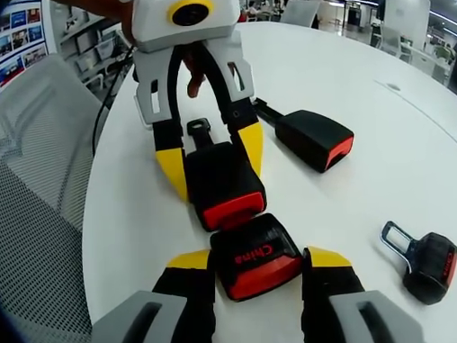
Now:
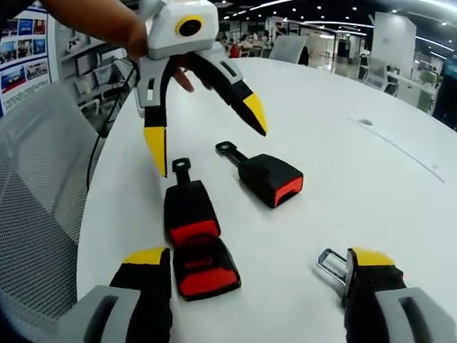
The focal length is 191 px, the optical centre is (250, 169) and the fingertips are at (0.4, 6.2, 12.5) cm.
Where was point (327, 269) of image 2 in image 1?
[391, 245]
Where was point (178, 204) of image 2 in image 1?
[209, 173]
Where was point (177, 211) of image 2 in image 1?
[208, 184]
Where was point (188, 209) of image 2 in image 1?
[223, 180]
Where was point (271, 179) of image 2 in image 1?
[319, 139]
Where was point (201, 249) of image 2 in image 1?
[251, 234]
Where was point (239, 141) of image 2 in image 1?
[267, 98]
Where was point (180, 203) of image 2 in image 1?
[211, 170]
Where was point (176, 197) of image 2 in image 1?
[205, 164]
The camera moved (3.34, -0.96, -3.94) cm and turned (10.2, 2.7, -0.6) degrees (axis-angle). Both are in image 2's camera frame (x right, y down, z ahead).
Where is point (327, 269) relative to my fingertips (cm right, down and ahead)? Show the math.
Match in image 1: (391, 245)
Lens distortion: too large to triangulate
Depth by eye: about 13.9 cm
Right of the camera: about 6.7 cm
Down from the camera: about 8.7 cm
Offset = (right, down, depth) - fingertips = (6.7, 8.7, 13.9) - (0.4, 6.2, 12.5) = (6.3, 2.5, 1.4) cm
Would closing now pinch that exact spot? no
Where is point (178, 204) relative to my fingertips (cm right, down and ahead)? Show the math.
Match in image 1: (209, 173)
Lens distortion: too large to triangulate
Depth by eye: about 17.3 cm
Right of the camera: about -6.9 cm
Down from the camera: about 3.4 cm
Offset = (right, down, depth) - fingertips = (-6.9, 3.4, 17.3) - (0.4, 6.2, 12.5) = (-7.3, -2.8, 4.8) cm
Would closing now pinch that exact spot? no
